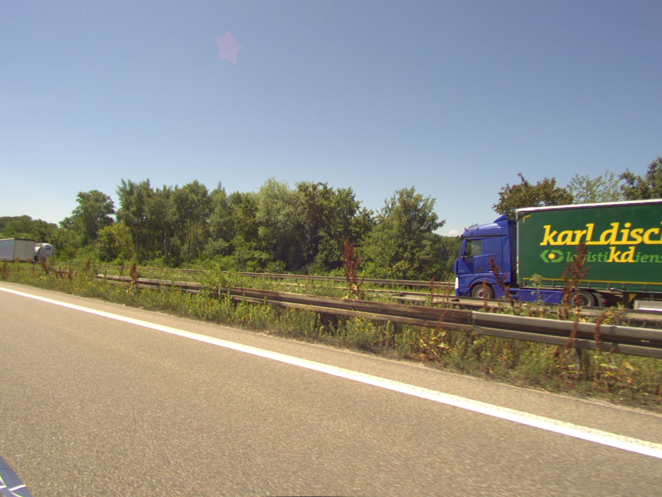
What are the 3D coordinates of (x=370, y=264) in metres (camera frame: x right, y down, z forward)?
(3.34, 1.30, 35.38)

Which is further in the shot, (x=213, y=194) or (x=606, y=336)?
(x=213, y=194)

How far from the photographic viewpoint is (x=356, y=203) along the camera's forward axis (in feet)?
130

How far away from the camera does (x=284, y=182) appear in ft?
141

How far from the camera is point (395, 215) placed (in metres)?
39.5

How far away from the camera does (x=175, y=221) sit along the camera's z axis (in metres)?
54.7

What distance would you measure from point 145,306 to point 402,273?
2318 cm

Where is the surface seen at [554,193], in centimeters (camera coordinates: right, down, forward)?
(1417, -342, 2692)

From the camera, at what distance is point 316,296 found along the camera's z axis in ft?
29.9

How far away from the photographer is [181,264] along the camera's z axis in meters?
56.2

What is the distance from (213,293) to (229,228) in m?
46.9

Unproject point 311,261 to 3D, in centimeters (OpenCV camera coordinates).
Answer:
(-193, 120, 4111)

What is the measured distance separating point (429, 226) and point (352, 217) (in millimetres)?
8387

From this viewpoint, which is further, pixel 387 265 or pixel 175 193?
pixel 175 193

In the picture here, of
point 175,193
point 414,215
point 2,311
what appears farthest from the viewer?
point 175,193

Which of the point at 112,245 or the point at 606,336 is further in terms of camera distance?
the point at 112,245

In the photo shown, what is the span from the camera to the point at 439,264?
32859 millimetres

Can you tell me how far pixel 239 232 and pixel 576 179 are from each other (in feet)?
133

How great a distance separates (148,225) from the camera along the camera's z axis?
6576 centimetres

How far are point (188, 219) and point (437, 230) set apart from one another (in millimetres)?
35337

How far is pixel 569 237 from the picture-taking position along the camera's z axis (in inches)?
649

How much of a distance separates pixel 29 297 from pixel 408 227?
83.3 ft

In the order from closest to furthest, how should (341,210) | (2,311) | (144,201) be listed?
(2,311), (341,210), (144,201)
